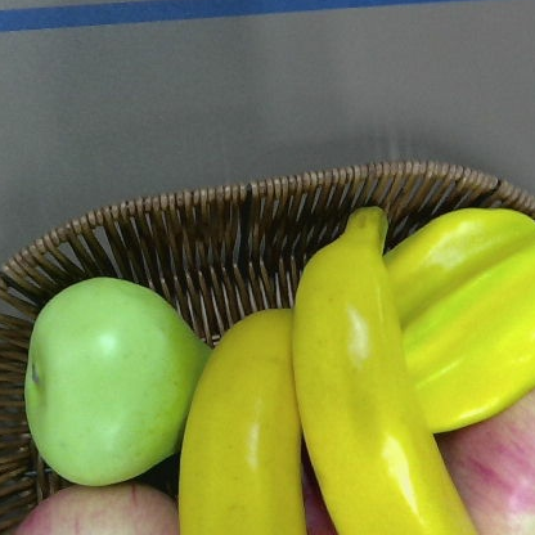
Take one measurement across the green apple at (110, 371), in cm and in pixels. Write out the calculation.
Physical size ≈ 7.1 cm
Edge pixels: (74, 483), (138, 286)
Size in the image = √((138 - 74)² + (483 - 286)²) = 207 px
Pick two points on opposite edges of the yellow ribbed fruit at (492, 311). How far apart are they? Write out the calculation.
Physical size ≈ 6.4 cm
Edge pixels: (458, 211), (522, 396)
Size in the image = √((522 - 458)² + (396 - 211)²) = 196 px
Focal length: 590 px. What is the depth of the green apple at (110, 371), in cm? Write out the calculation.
Depth = focal length · physical size / size in the image = 590 · 7.1 / 207 = 20.2 cm
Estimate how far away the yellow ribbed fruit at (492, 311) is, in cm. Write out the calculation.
Depth = focal length · physical size / size in the image = 590 · 6.4 / 196 = 19.3 cm
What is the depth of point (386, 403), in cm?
17.1
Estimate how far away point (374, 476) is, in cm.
16.5
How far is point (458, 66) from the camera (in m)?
0.28
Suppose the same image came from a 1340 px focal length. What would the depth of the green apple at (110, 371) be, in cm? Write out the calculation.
Depth = focal length · physical size / size in the image = 1340 · 7.1 / 207 = 46.0 cm
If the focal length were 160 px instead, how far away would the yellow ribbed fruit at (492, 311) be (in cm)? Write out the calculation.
Depth = focal length · physical size / size in the image = 160 · 6.4 / 196 = 5.2 cm
